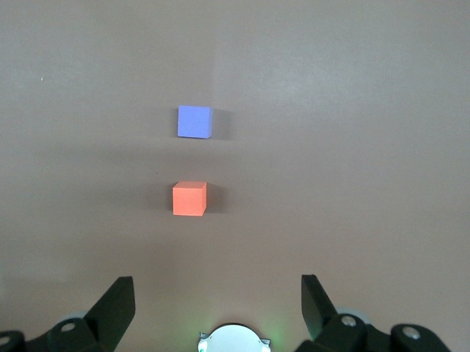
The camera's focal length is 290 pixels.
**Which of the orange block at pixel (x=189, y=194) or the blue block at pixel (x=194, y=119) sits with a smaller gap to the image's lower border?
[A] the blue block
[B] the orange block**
B

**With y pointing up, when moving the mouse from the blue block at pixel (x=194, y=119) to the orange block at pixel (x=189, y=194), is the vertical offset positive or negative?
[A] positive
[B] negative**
B

